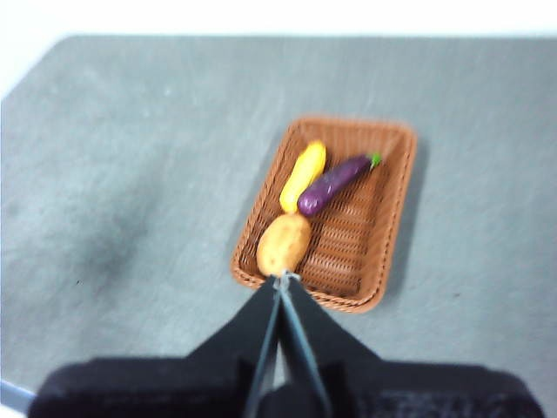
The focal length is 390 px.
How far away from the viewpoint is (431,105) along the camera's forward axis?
2.157 ft

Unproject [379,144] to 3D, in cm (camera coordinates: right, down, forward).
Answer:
(13.8, -9.3, 58.0)

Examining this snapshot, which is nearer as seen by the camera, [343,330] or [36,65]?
[343,330]

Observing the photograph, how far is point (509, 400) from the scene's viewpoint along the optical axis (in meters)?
0.053

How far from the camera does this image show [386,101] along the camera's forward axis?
2.223 ft

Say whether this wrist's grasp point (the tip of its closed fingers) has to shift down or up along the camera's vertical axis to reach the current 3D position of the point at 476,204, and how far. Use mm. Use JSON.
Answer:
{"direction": "up", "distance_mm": 31}

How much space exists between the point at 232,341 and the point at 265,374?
13 mm

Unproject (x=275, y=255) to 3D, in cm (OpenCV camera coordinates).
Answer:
(-1.2, 5.9, 47.9)

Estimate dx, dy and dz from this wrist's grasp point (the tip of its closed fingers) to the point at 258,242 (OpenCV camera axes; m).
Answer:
(-0.035, 0.020, 0.382)

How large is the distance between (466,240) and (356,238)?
0.470ft

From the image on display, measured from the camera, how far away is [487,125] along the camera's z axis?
61.6 cm

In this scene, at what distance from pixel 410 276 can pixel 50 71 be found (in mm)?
886

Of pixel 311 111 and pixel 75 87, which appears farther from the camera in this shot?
pixel 75 87

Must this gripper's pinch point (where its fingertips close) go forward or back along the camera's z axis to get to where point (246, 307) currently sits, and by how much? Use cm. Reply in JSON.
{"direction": "back", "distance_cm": 3.2}

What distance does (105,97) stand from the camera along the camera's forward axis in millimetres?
807

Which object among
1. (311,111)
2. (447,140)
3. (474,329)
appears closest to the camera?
(474,329)

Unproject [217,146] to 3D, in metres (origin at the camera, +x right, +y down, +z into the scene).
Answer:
(-0.119, -0.106, 0.682)

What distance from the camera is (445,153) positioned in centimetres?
60.1

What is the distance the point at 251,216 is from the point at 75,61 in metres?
0.665

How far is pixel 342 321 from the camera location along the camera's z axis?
0.489 metres

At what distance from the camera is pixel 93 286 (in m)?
0.574

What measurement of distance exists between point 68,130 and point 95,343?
1.473ft

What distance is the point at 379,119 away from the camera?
65.7 centimetres

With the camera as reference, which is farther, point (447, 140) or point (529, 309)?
point (447, 140)

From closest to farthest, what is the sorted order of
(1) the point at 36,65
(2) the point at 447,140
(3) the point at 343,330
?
(3) the point at 343,330 → (2) the point at 447,140 → (1) the point at 36,65

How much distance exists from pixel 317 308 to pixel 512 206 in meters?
0.524

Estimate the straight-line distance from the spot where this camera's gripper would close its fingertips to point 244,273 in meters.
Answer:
0.356
